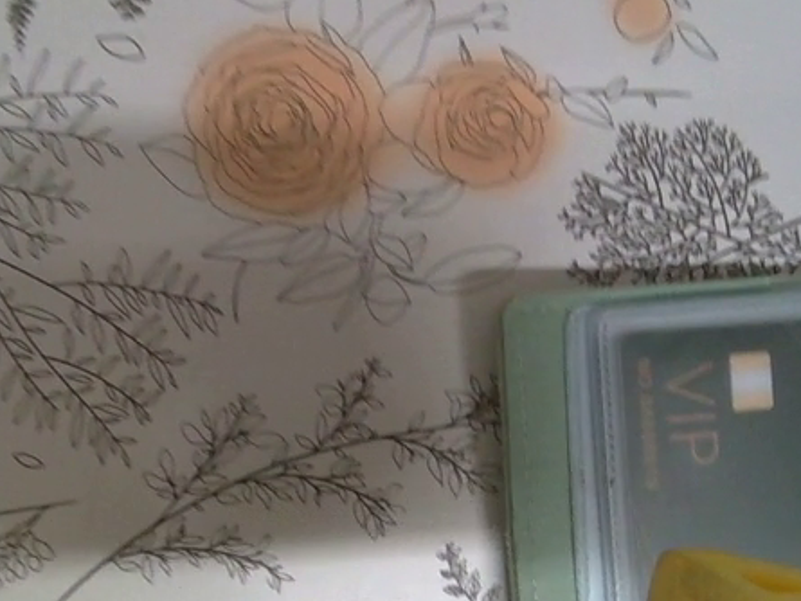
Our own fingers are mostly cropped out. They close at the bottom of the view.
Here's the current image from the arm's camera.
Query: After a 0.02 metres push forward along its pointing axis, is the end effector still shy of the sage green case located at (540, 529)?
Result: Yep
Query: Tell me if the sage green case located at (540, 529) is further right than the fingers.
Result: Yep
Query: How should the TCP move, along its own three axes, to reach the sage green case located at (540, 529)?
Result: Right: 0.045 metres, down: 0.023 metres, forward: 0.036 metres
